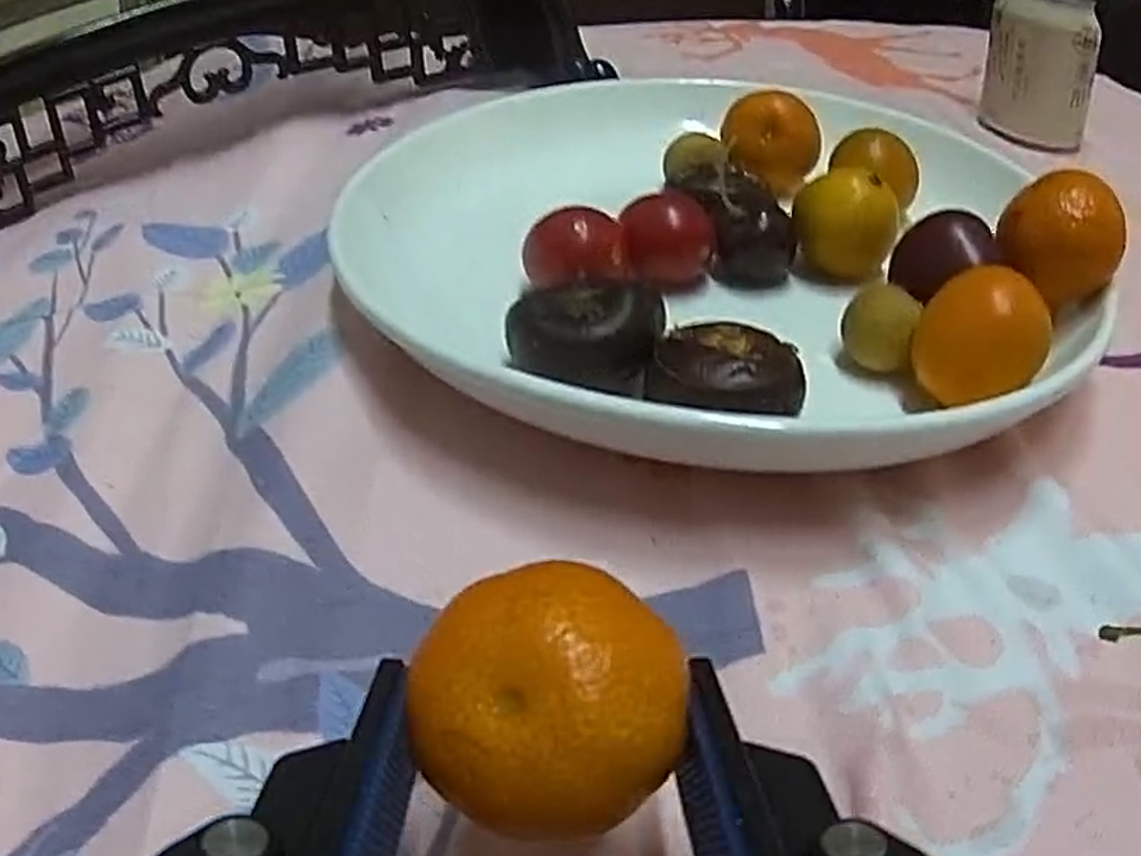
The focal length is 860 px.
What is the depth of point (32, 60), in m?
0.33
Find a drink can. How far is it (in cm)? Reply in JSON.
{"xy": [1041, 70], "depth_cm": 37.0}
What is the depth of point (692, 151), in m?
0.31
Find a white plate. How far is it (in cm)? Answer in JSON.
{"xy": [428, 233], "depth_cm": 29.2}
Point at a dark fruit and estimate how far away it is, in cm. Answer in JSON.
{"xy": [722, 366], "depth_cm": 20.0}
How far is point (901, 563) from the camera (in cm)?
18.6
